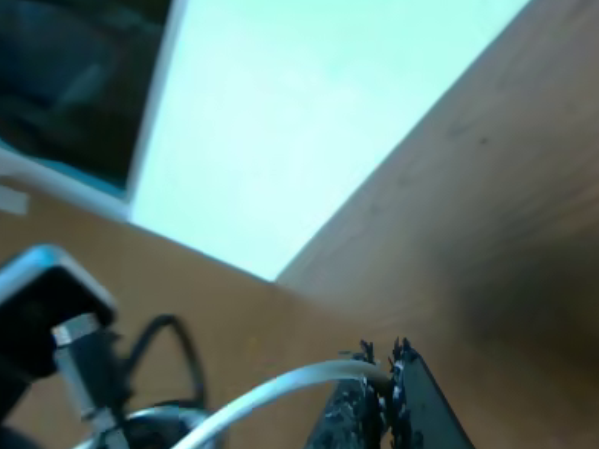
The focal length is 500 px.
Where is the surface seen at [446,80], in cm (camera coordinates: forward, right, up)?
(63.2, 19.5, 19.1)

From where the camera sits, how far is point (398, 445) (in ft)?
0.22

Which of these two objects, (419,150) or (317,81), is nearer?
(419,150)

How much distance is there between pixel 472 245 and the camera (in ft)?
1.36

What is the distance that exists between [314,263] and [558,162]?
1.912ft

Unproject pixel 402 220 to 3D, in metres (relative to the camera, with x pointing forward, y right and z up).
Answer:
(0.590, 0.126, 0.005)

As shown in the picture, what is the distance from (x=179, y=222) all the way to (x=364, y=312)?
604 mm

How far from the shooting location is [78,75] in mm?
962

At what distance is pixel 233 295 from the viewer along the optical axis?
115.2 cm

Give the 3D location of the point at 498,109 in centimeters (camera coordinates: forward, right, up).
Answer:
(47.7, 20.2, 11.7)

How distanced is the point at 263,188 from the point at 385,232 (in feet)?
1.13

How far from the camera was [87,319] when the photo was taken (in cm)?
22.0

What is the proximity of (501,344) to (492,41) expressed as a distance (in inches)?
15.62

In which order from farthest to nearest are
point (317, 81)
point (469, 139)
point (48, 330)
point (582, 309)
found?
point (317, 81) → point (469, 139) → point (582, 309) → point (48, 330)

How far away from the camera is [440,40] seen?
59.0 cm

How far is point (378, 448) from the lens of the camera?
66 millimetres

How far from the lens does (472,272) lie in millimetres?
396

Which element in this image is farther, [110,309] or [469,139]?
[469,139]

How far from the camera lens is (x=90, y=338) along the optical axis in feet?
0.72

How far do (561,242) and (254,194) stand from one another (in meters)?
0.68

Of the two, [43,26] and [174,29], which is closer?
[174,29]

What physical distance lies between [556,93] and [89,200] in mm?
956

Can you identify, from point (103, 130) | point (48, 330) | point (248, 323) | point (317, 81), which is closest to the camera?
point (48, 330)
